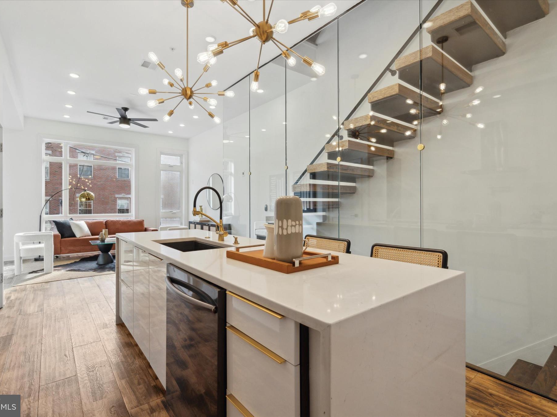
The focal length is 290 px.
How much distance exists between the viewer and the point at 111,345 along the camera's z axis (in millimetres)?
2267

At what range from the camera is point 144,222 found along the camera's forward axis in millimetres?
7038

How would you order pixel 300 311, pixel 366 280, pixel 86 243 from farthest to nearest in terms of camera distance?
pixel 86 243, pixel 366 280, pixel 300 311

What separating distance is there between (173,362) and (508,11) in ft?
10.0

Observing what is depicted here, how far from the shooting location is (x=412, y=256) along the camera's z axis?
1.62m

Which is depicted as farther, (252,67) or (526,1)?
(252,67)

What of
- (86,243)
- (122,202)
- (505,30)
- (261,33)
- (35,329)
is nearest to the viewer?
(261,33)

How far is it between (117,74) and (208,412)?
4602 mm

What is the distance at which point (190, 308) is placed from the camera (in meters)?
1.18

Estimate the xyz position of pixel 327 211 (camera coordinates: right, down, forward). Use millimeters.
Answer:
(546, 36, 3323)

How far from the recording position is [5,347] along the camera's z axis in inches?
85.5

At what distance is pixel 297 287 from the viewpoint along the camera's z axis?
35.8 inches

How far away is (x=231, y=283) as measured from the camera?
941 millimetres

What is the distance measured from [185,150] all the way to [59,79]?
400 cm

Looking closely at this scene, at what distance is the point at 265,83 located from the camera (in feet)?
13.4

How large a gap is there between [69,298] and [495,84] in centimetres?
464

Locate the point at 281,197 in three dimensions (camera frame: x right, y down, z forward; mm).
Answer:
(10, -43, 1168)

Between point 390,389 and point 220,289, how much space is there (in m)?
0.59

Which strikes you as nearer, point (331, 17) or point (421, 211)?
point (421, 211)

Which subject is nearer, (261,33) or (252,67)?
(261,33)

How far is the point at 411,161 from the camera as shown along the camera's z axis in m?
2.60

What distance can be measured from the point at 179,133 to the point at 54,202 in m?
3.34

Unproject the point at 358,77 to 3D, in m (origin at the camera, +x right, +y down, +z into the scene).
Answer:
(0.81, -1.35, 3.02)
